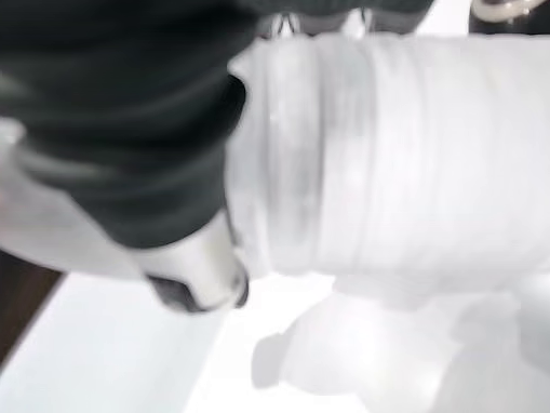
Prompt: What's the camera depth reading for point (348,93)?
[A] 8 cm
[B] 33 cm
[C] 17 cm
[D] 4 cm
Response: [A] 8 cm

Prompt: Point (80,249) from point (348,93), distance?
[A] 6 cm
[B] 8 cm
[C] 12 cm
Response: [B] 8 cm

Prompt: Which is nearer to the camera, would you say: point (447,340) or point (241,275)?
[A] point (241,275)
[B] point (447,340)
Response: [A] point (241,275)

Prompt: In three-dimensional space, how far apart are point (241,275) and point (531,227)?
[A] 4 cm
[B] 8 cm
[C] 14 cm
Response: [B] 8 cm

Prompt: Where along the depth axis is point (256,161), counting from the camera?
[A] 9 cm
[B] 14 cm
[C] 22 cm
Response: [A] 9 cm

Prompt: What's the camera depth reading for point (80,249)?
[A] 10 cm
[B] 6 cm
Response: [A] 10 cm

